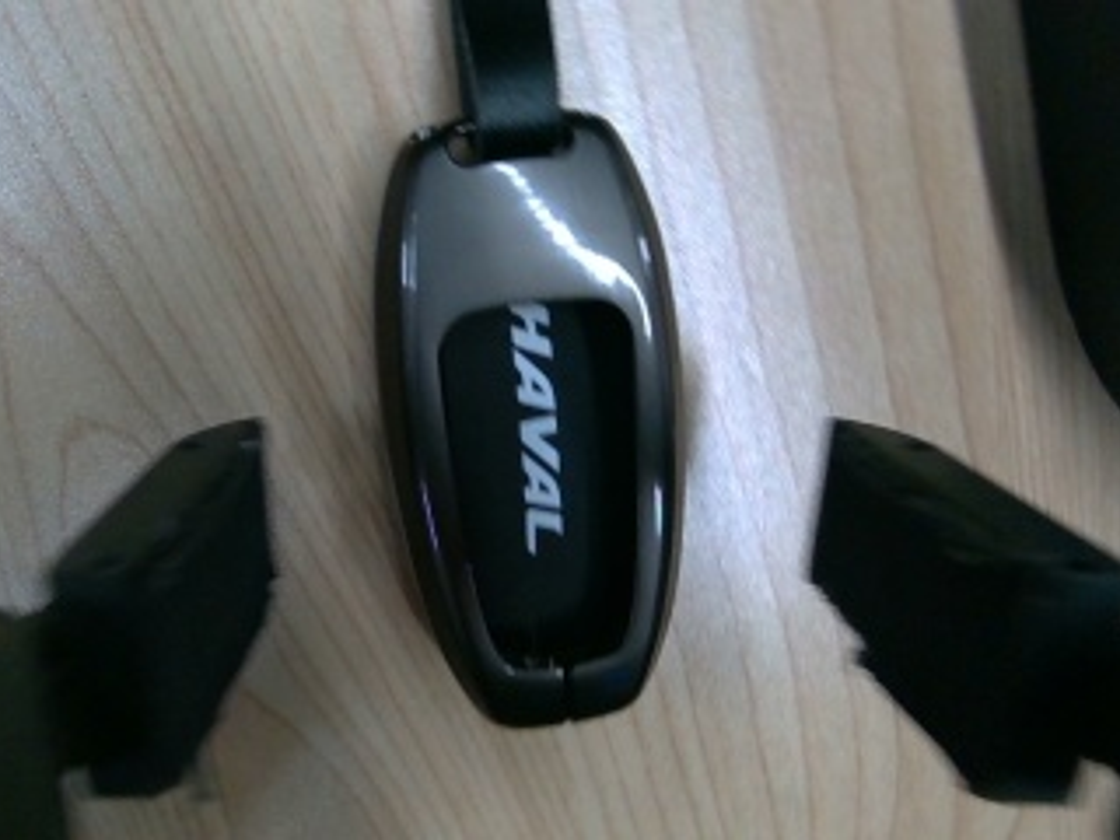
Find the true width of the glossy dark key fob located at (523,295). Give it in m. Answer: About 0.041 meters, judging by the image.
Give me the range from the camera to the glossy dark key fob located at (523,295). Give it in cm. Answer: 10.3 centimeters.
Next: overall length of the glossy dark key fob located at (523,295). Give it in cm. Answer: 8.1 centimeters end to end.
